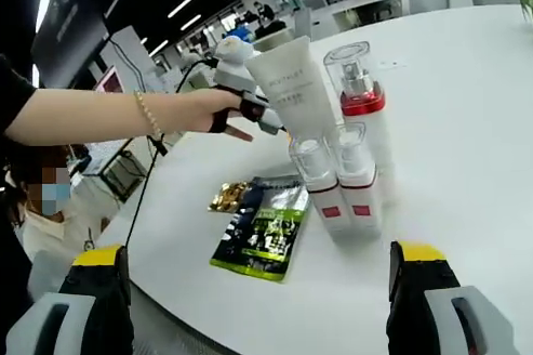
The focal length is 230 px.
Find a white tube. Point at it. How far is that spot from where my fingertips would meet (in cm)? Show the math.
Where the fingertips would meet: pixel (276, 240), depth ≈ 12.8 cm
White tube: pixel (285, 73), depth ≈ 18.6 cm
Forward = object depth − fingertip depth = 18.6 − 12.8 = 5.8 cm
Right of the fingertips ≈ 1.2 cm
Down from the fingertips ≈ -11.8 cm
Total distance = √(forward² + right² + down²) = √(5.8² + 1.2² + (-11.8)²) = 13.2 cm
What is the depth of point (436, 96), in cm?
29.9
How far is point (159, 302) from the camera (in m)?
0.249
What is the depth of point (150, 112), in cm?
27.9
